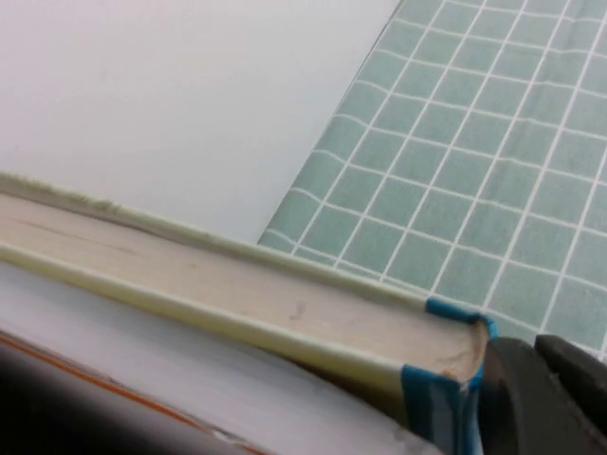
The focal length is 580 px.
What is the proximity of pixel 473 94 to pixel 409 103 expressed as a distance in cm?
6.4

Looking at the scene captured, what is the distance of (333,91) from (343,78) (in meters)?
0.027

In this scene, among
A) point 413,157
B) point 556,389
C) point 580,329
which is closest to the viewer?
point 556,389

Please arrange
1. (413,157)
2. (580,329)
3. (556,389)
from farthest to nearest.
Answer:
(413,157) → (580,329) → (556,389)

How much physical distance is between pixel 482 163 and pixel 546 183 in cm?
5.8

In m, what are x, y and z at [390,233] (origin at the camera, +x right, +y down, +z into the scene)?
(0.073, 0.000, 0.502)

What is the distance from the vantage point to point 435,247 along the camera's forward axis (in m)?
0.484

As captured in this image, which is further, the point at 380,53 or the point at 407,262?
the point at 380,53

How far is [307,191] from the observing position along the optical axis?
54.9cm

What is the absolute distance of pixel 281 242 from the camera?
51.9 cm

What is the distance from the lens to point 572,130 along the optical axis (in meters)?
0.528

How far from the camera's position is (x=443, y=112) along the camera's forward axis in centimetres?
57.4

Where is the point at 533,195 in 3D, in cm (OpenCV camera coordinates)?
(19.3, -3.2, 49.5)

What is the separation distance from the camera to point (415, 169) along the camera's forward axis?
1.767 feet

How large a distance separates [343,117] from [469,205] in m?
0.170

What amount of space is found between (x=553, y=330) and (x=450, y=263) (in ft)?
0.300

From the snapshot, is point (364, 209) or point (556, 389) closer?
point (556, 389)

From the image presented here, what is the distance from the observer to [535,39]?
2.004 feet

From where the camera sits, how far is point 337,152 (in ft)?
1.874

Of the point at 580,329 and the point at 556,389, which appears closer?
the point at 556,389

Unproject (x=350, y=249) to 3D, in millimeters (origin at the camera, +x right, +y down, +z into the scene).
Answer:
(38, 14, 500)

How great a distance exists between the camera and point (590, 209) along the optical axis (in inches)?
18.70

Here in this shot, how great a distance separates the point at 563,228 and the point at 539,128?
116 mm
